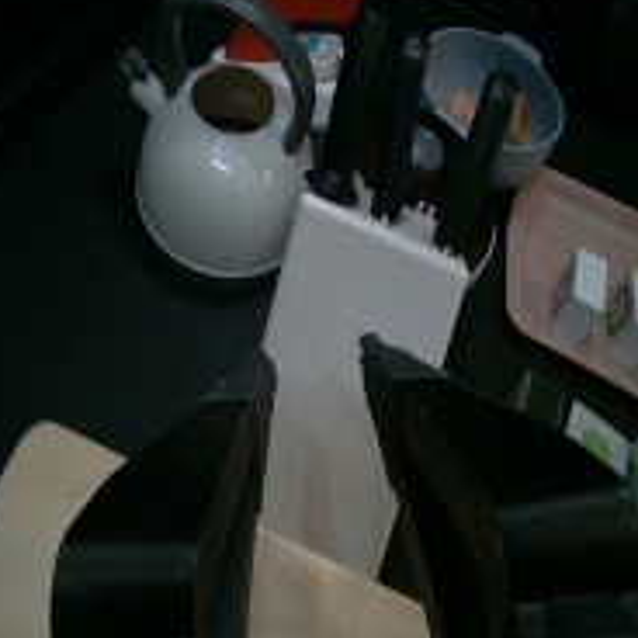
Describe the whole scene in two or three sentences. In a dim setting, the two black jaws of a gripper are positioned over a white knife block holding black-handled knives. A white kettle with a dark handle stands to the left, and a greyish bowl and a pink tray with small boxes are to the right. A light wooden-looking board lies at the lower left on the dark surface.
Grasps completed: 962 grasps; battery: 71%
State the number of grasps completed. 962 grasps have been completed.
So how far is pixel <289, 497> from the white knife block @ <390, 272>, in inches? Measured point to point, pixel <289, 497> and the white knife block @ <390, 272> are 3.4 inches apart.
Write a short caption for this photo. Gripper over a white knife block
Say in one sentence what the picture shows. A black gripper reaches toward a white knife block with black-handled knives, with a white kettle beside it on a dark surface.
